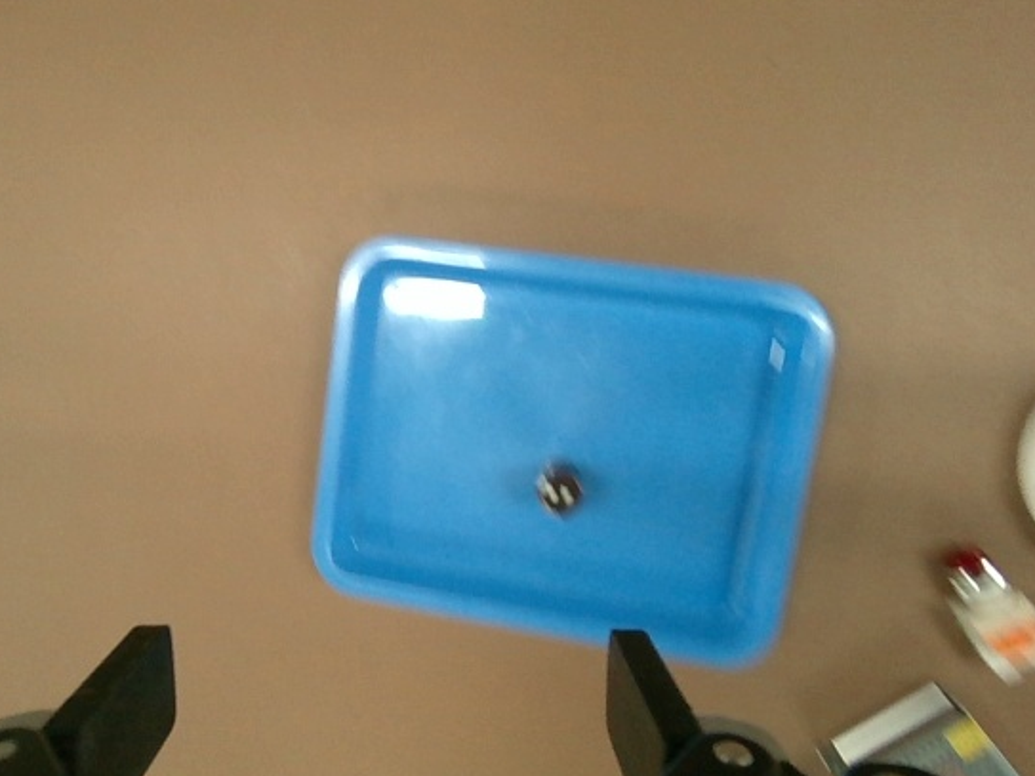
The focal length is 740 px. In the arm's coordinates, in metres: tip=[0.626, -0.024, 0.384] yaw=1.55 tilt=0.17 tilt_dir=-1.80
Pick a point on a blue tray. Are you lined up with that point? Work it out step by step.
Blue tray: at (488, 368)
Where the gripper would land: (509, 446)
Offset right in the picture: about -0.014 m
Offset up in the picture: about 0.058 m
Picture right, in the arm's axes = (cos(yaw), sin(yaw)) = (cos(1.55), sin(1.55)) = (0.021, 1.000)
Picture up, in the arm's axes = (-sin(yaw), cos(yaw)) = (-1.000, 0.021)
Move = offset right * picture right + offset up * picture up = -0.014 * (0.021, 1.000) + 0.058 * (-1.000, 0.021) = (-0.058, -0.013) m
Target = tip + move = (0.626, -0.024) + (-0.058, -0.013) = (0.568, -0.037) m
Length of the move = sqrt((-0.058)^2 + (-0.013)^2) = 0.059 m
Lined up (within 0.02 m)? 0.059 >= 0.02, so no
